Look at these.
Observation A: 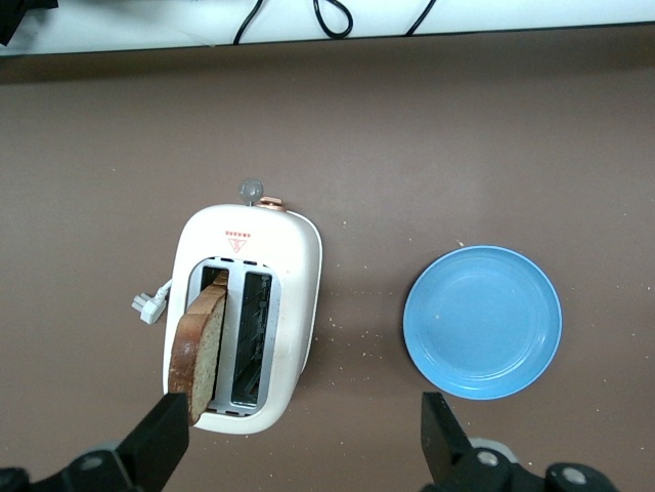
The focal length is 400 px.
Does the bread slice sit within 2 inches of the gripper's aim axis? no
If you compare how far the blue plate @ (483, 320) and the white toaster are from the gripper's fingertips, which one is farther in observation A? the blue plate
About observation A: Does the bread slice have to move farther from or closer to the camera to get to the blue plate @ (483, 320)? farther
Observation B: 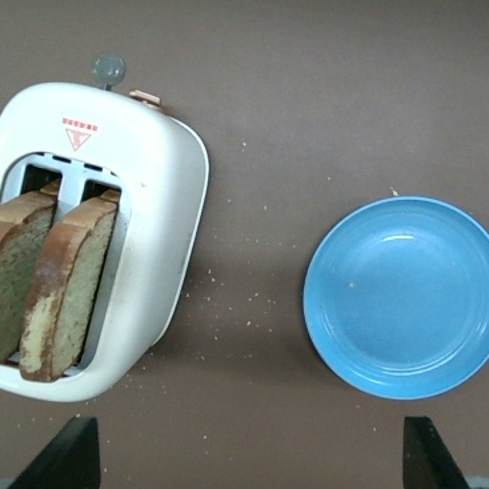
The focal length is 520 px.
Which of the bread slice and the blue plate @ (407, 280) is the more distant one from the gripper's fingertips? the blue plate
